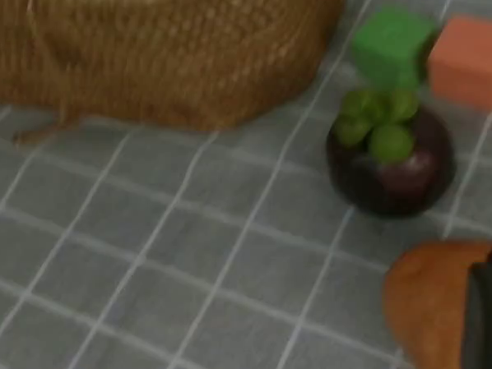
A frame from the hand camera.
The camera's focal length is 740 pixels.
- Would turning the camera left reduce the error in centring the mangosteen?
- No.
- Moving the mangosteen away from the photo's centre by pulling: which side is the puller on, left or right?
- Right.
